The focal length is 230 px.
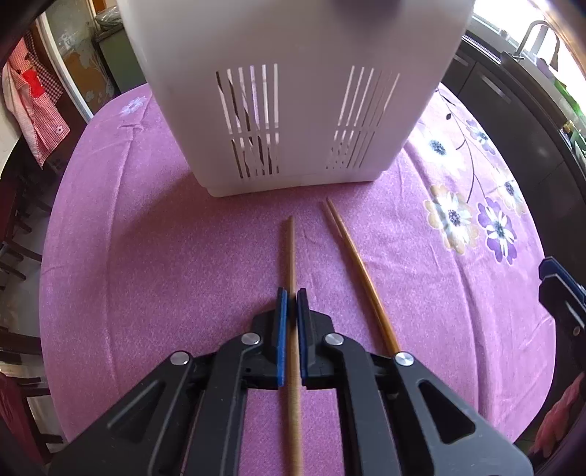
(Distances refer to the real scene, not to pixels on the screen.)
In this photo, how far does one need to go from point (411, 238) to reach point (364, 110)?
0.097m

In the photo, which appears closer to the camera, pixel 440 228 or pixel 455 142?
pixel 440 228

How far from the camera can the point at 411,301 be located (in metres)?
0.130

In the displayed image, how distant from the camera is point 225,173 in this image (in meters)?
0.127

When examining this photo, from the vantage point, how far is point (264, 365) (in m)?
0.069

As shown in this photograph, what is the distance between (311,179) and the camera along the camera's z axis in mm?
148

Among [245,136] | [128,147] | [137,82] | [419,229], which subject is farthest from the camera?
[137,82]

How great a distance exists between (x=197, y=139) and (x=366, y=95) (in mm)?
83

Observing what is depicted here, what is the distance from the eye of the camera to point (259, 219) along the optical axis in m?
0.148

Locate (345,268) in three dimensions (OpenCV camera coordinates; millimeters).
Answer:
(35, 17, 138)

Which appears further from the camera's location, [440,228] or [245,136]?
[440,228]

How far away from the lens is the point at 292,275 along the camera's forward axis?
5.24 inches

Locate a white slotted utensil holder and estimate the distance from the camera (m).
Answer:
(293, 91), 0.079 m

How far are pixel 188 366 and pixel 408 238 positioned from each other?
0.503 feet

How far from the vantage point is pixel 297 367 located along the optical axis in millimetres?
115

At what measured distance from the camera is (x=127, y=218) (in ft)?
0.481

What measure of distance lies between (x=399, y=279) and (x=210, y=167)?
0.137 m

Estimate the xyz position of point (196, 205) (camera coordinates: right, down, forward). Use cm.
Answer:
(-6.8, -2.5, 15.1)
